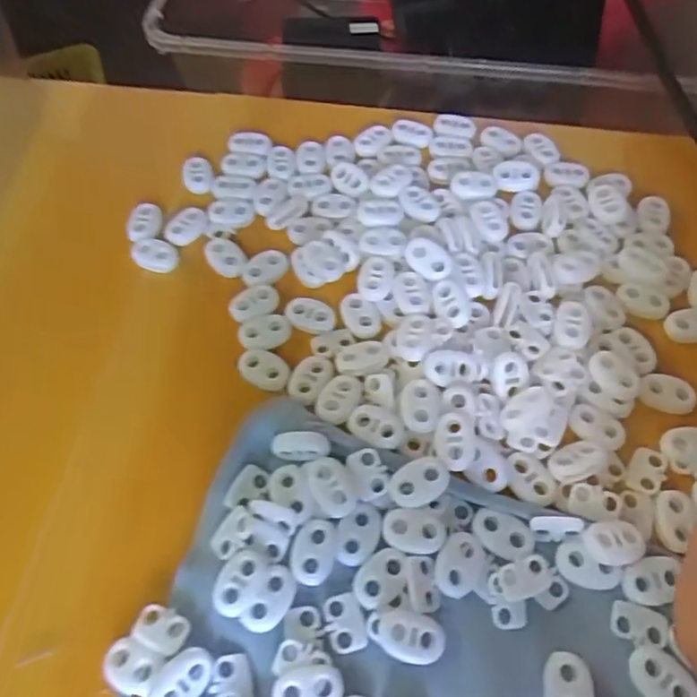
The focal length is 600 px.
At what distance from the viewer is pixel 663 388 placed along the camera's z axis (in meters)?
0.245

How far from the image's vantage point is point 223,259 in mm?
280

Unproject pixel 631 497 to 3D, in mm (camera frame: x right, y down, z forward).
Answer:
(106, 56, 227)

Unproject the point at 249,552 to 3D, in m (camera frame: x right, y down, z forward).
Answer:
(-0.035, 0.072, 0.212)

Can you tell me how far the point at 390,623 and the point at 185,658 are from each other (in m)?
0.067

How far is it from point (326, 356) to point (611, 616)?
0.142 metres

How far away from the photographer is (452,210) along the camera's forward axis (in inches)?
11.39

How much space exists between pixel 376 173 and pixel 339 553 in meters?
0.186

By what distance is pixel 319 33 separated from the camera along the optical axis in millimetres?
461

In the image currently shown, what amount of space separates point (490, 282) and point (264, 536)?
0.141 metres

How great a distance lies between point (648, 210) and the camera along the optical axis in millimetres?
288

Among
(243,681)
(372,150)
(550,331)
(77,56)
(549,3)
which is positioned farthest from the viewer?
(77,56)

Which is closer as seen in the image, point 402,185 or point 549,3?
point 402,185

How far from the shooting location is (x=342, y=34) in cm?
46.1

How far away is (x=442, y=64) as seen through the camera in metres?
0.300

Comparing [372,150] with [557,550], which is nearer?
[557,550]

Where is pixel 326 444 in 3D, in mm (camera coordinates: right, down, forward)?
(-8, 36, 225)

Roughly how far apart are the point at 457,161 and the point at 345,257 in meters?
0.084

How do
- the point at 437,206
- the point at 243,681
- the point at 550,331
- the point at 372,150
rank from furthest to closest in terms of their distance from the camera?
the point at 372,150, the point at 437,206, the point at 550,331, the point at 243,681

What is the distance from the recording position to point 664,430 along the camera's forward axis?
0.786 ft

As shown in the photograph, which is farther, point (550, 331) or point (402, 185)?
point (402, 185)

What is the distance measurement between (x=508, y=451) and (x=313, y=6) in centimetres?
47.0

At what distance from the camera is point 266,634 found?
0.670ft
